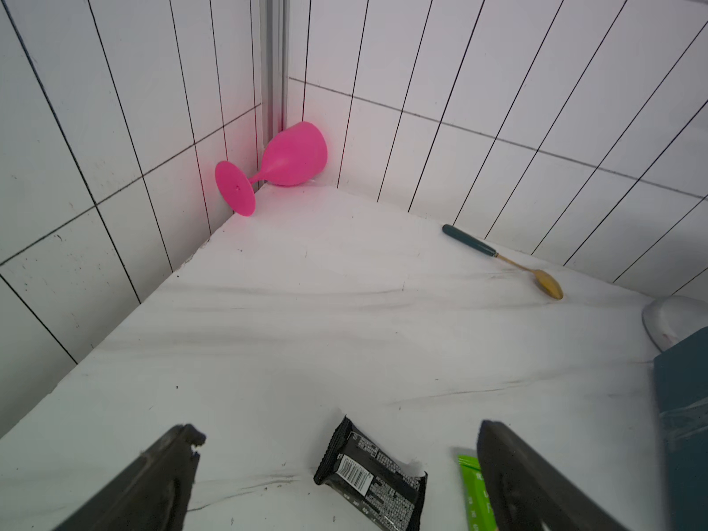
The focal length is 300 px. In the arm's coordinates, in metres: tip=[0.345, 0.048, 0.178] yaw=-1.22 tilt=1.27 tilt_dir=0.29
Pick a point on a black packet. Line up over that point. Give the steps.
Black packet: pixel (357, 469)
Going straight down, the gripper lands at: (286, 520)
Offset right in the picture ≈ 0.050 m
Offset up in the picture ≈ 0.027 m
Picture right, in the arm's axes = (cos(yaw), sin(yaw)) = (cos(-1.22), sin(-1.22)) = (0.344, -0.939)
Picture up, in the arm's axes = (-sin(yaw), cos(yaw)) = (0.939, 0.344)
Move = offset right * picture right + offset up * picture up = 0.050 * (0.344, -0.939) + 0.027 * (0.939, 0.344) = (0.043, -0.038) m
New position = tip + move = (0.345, 0.048) + (0.043, -0.038) = (0.388, 0.010) m
Distance to move = sqrt(0.043^2 + (-0.038)^2) = 0.057 m
Lined up to begin with (within 0.02 m)? 0.057 >= 0.02, so no
